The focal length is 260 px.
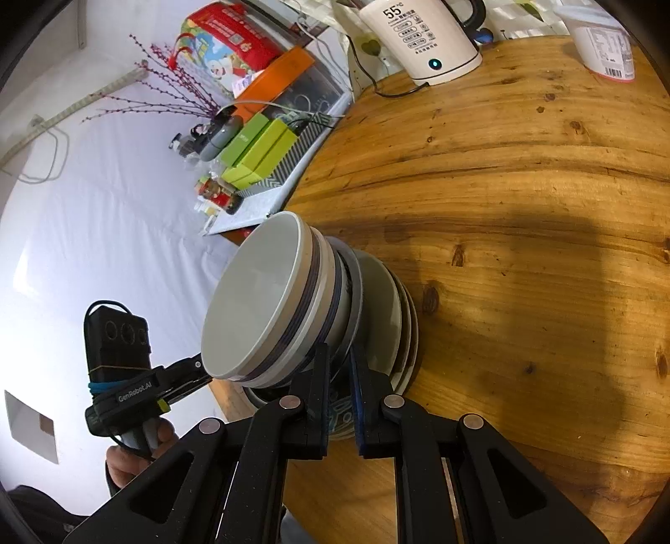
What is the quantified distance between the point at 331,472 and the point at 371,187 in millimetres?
293

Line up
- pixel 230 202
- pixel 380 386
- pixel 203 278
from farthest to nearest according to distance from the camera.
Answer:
pixel 203 278
pixel 230 202
pixel 380 386

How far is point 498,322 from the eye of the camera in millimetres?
133

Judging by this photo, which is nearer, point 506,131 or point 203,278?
point 506,131

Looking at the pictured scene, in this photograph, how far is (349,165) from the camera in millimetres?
352

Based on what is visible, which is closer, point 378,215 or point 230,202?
point 378,215

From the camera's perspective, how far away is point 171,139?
0.845 m

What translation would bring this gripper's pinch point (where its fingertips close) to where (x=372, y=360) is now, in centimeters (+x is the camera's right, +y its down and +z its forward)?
(2.1, 0.9, 1.8)

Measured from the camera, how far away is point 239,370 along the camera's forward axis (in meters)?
0.116

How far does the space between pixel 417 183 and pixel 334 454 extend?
257mm

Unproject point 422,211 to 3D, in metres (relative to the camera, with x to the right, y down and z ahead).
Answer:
(0.079, -0.065, 0.216)

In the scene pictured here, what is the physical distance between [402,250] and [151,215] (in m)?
1.125

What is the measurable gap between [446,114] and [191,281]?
3.806ft

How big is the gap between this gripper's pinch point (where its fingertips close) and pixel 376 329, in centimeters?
3.6

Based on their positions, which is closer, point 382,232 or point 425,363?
point 425,363

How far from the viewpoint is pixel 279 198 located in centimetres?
51.9

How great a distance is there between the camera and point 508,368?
0.117m

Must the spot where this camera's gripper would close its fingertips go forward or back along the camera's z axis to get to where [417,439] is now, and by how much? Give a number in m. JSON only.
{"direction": "back", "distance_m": 0.073}

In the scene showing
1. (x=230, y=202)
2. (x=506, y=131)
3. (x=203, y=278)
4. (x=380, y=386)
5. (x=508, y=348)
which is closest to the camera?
(x=380, y=386)

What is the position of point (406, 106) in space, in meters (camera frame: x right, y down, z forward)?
(0.115, -0.283, 0.328)

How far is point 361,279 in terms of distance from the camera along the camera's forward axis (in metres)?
0.143

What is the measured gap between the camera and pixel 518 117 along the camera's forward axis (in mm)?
171

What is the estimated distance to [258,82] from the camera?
479mm

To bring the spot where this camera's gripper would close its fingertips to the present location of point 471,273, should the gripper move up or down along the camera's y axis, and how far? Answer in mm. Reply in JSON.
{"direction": "up", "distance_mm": 44}

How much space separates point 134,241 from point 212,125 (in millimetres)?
699

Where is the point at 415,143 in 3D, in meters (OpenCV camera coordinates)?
(0.098, -0.170, 0.267)

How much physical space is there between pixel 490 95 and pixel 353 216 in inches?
9.63
